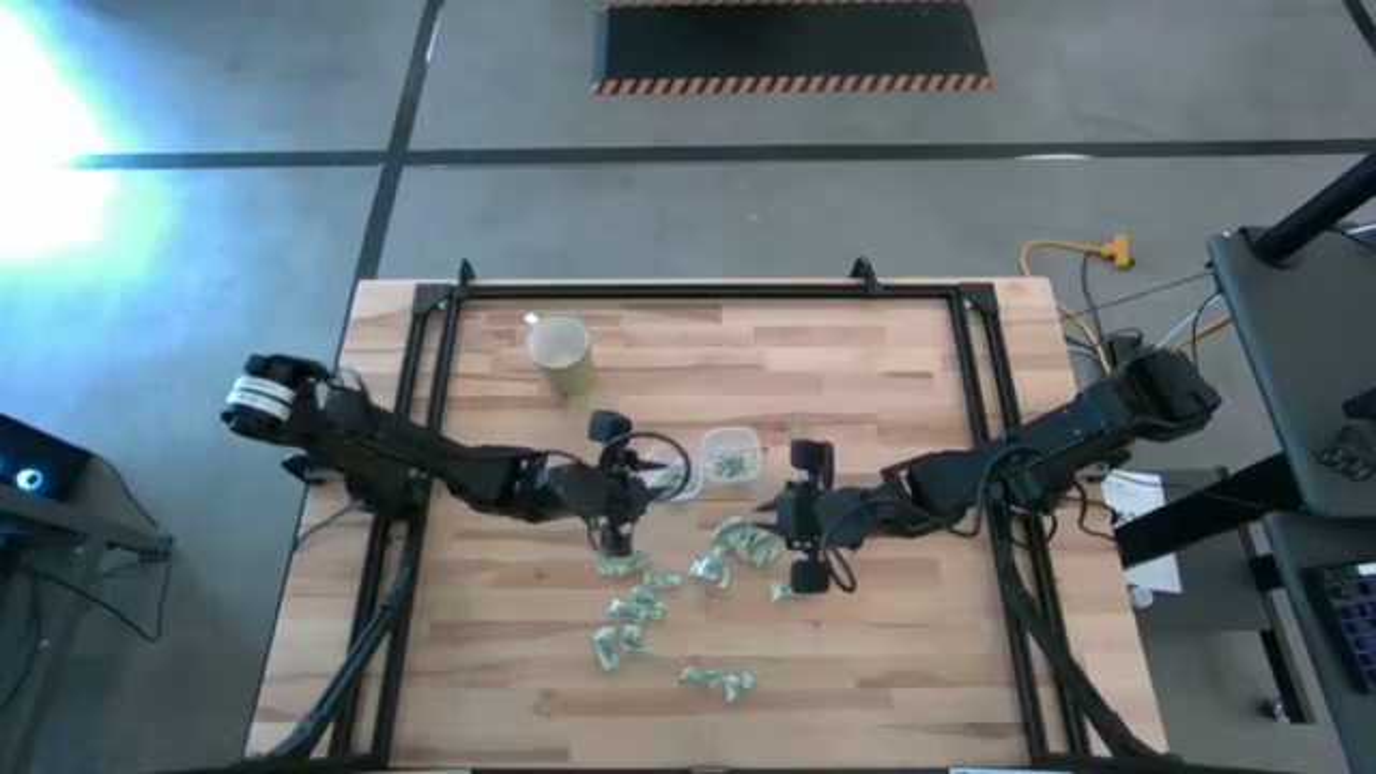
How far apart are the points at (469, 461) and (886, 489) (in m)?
0.469
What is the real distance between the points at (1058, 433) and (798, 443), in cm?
29.3
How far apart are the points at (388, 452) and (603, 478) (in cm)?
24.7
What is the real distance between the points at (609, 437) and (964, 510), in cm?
42.6
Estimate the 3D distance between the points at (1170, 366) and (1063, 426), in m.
0.122
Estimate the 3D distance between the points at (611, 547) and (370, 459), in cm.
32.8
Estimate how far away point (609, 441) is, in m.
0.872
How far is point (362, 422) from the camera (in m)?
0.699
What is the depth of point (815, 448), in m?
0.867
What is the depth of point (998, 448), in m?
0.720
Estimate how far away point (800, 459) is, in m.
0.856
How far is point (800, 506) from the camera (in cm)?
79.0
